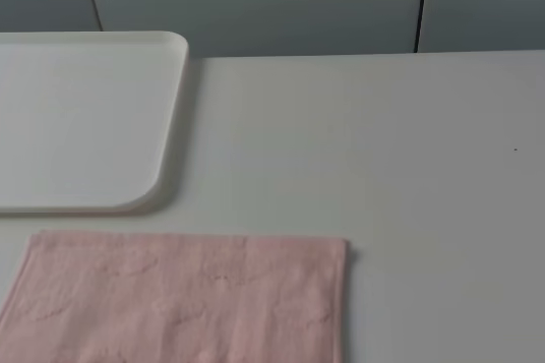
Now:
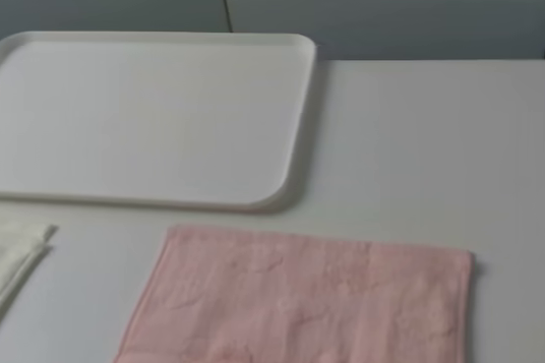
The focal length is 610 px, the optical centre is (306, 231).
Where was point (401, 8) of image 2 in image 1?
[271, 7]
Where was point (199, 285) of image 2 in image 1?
[67, 293]
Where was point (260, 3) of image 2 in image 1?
[127, 2]
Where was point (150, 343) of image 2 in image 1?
[13, 358]
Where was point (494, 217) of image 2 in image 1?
[366, 204]
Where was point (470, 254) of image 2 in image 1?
[345, 241]
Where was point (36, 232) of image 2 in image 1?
out of view
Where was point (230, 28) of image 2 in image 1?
[97, 29]
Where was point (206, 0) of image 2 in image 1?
[69, 0]
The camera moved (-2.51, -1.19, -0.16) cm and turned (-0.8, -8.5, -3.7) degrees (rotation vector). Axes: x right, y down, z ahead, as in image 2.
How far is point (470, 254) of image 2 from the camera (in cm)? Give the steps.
In image 1: (345, 241)
Lens distortion: small
With the camera's turn undone = (345, 241) rotated by (0.8, 8.5, 3.7) degrees = (437, 238)
Shift in x = 437 − 470 = -33 px
Pixels from centre = 437 − 306 = 131 px
Depth = (focal length × move right − pixels from centre × move ahead) ÷ shift = (610 × (-2.51) − 131 × (-0.16)) ÷ (-33) = (-1531.1 − (-20.96)) ÷ (-33) = -1510.14 ÷ (-33) = 45.8 cm
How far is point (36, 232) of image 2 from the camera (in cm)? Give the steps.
In image 1: out of view, so can't triangulate
Estimated depth ≈ 51.6 cm
